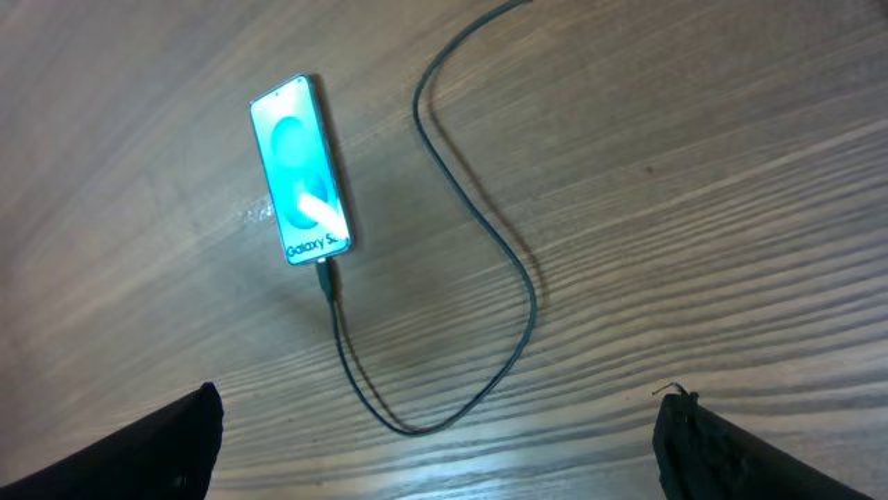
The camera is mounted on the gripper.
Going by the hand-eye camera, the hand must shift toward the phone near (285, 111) up.
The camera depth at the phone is 36.9 cm.
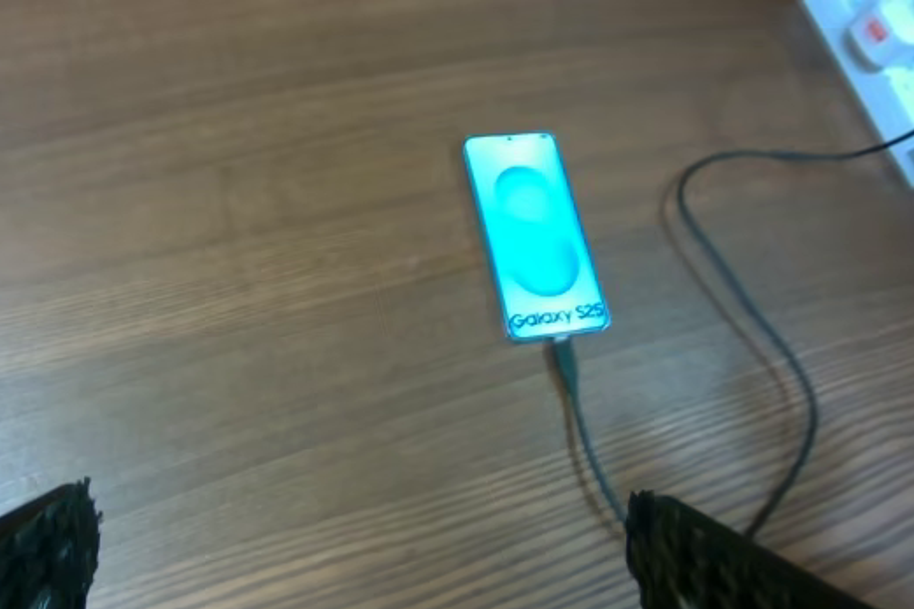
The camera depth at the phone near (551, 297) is 36.5 cm.
